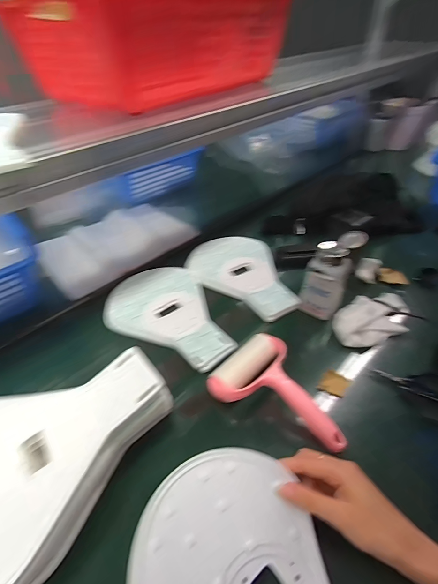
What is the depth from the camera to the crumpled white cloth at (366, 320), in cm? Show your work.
Opposite edges: (332, 329), (408, 329)
Real size across the view ≈ 12.7 cm
Size in the image = 408 - 332 = 76 px
Focal length ≈ 300 px
Depth = focal length * real size / size in the image = 300 * 12.7 / 76 = 50.1 cm
